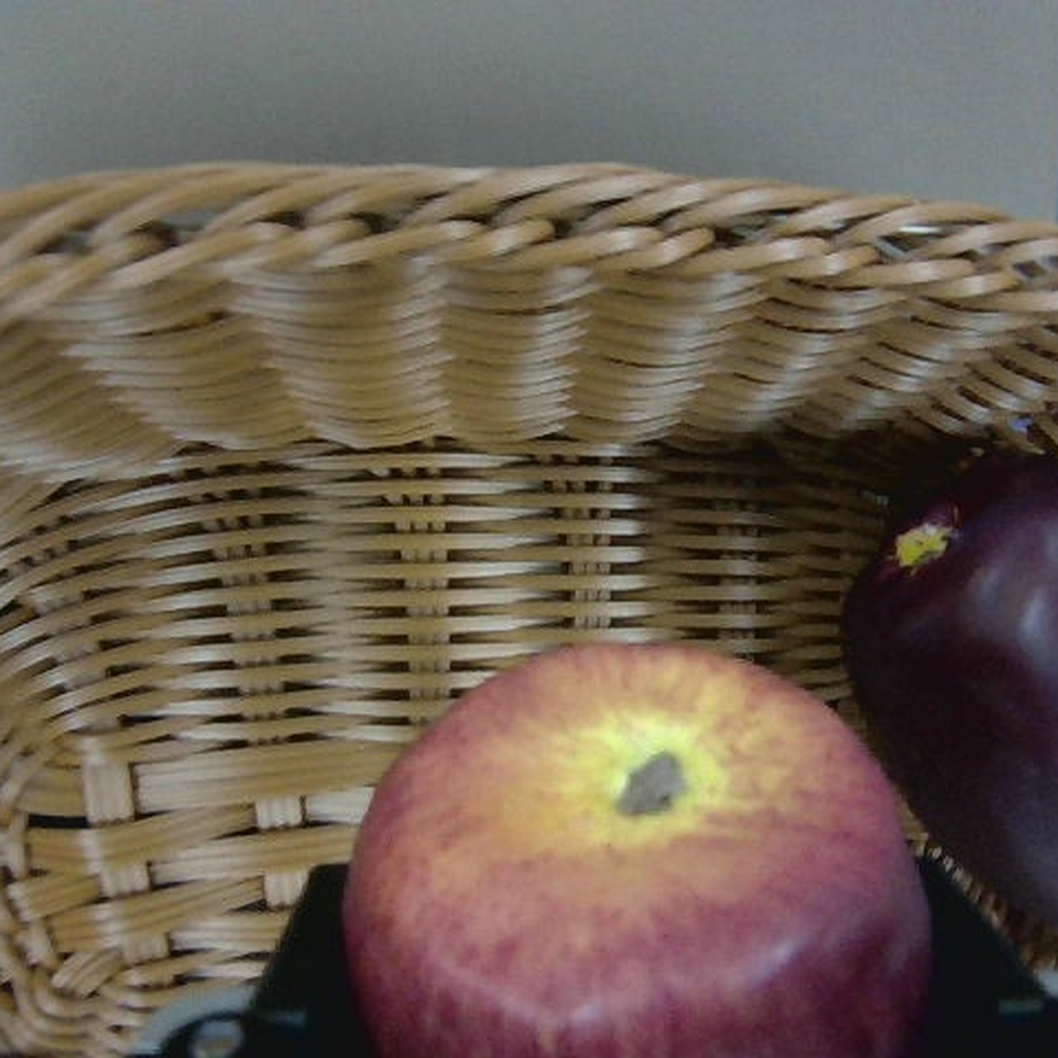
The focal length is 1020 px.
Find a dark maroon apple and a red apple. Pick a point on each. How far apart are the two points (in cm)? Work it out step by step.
Dark maroon apple: at (1048, 638), depth: about 18.1 cm
Red apple: at (635, 854), depth: about 12.6 cm
Offset across the image: about 8.0 cm
Depth offset = 18.1 - 12.6 = 5.5 cm
Distance = sqrt(offset across the image^2 + depth offset^2) = sqrt(8.0^2 + 5.5^2) = 9.7 cm
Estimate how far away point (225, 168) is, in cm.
14.0
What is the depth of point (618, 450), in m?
0.215
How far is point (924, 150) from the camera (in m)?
0.231
